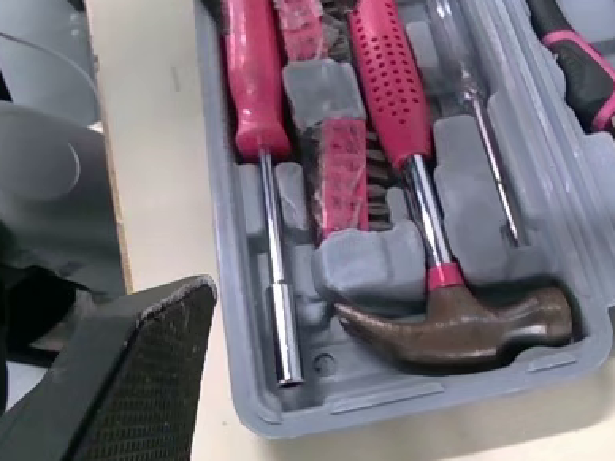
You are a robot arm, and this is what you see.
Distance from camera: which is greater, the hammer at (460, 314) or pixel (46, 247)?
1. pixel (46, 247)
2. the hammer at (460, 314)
1.

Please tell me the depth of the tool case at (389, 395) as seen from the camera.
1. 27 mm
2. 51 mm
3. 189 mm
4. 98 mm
3.

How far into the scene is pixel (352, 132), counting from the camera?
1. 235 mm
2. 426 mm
1.

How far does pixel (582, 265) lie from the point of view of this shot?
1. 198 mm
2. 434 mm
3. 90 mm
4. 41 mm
1.

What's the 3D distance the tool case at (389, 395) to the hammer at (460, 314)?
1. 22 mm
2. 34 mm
2.

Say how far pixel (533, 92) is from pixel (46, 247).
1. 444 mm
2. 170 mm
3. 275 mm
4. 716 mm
3.

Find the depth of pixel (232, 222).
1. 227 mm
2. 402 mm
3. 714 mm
1.

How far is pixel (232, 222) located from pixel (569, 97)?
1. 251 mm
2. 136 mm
2.

